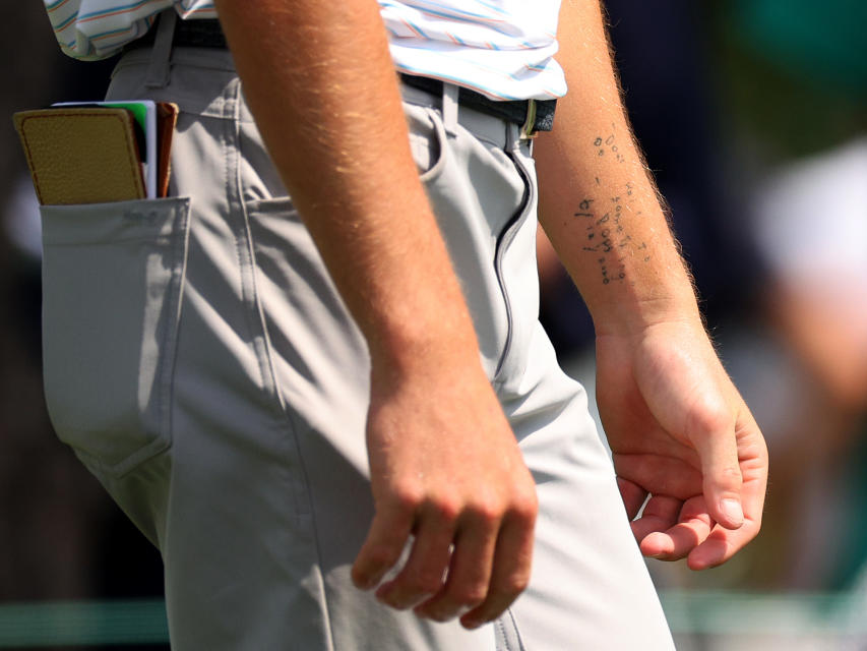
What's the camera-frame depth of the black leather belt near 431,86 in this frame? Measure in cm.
In this image, the depth of the black leather belt near 431,86 is roughly 109.1 centimetres.
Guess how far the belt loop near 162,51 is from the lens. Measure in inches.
The depth of the belt loop near 162,51 is 42.1 inches.
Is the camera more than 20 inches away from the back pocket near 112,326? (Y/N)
Y
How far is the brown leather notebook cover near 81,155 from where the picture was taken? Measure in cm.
Measured from the camera, the brown leather notebook cover near 81,155 is 105.0 centimetres away.
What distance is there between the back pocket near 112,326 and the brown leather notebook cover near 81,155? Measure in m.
The 3D distance between the back pocket near 112,326 and the brown leather notebook cover near 81,155 comes to 0.097 metres.
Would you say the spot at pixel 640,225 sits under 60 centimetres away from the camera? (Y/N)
N
